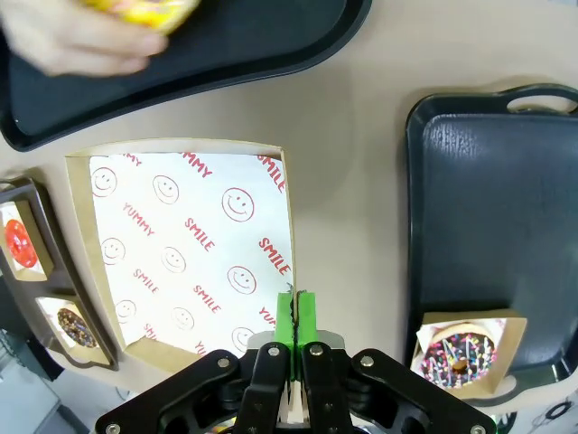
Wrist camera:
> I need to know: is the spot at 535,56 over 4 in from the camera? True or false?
true
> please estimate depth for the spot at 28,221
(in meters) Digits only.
0.396
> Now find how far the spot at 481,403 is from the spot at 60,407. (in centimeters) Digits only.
482.9
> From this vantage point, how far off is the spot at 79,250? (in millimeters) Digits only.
428
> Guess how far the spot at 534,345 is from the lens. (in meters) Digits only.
0.339
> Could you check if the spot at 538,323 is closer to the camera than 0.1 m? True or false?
false
